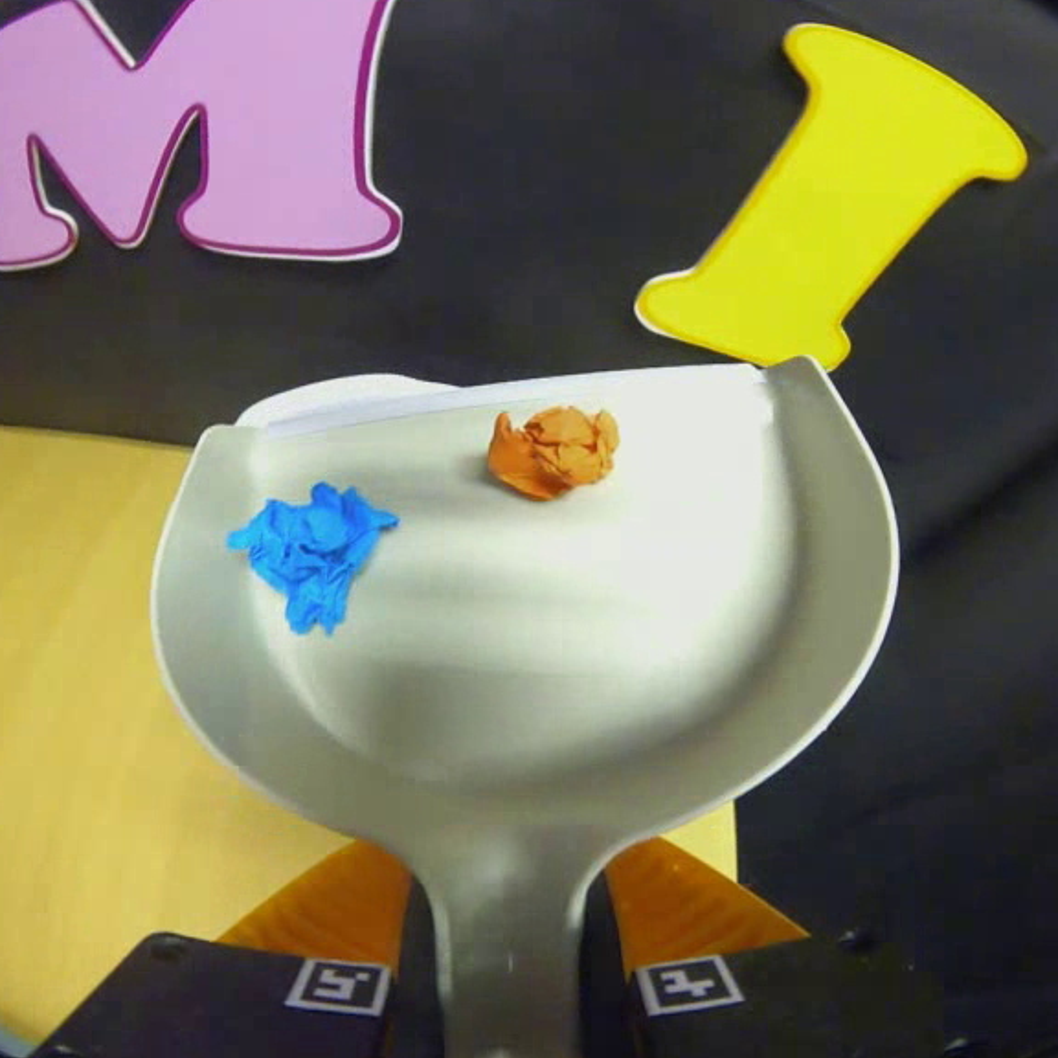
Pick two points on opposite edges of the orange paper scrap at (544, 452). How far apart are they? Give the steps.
Physical span ≈ 3.4 cm
Edges: (489, 452), (612, 452)
Span in pixels = 612 - 489 = 123 px
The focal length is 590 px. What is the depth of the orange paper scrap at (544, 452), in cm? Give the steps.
Depth = focal length * physical span / span in pixels = 590 * 3.4 / 123 = 16.3 cm
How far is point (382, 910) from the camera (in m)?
0.088
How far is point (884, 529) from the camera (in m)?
0.115
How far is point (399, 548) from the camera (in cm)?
15.9
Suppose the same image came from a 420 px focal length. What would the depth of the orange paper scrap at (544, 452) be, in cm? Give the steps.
Depth = focal length * physical span / span in pixels = 420 * 3.4 / 123 = 11.6 cm
